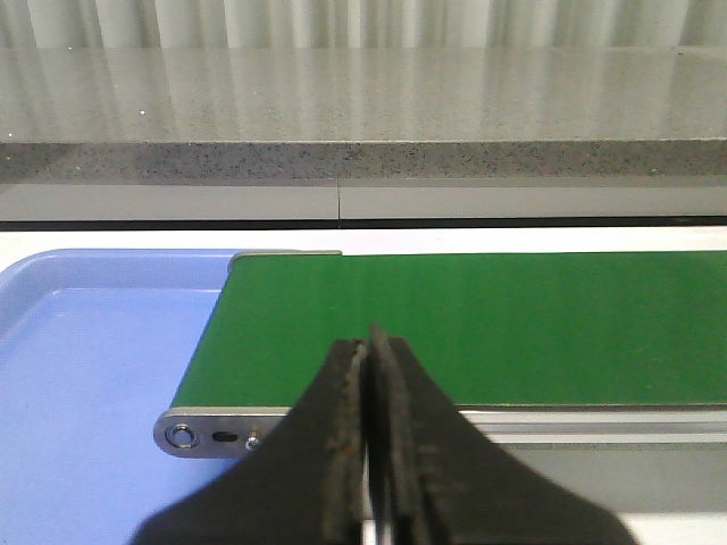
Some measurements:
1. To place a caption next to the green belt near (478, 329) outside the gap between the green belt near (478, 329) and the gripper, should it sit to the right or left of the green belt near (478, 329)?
right
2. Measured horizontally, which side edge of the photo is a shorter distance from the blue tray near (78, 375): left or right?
left
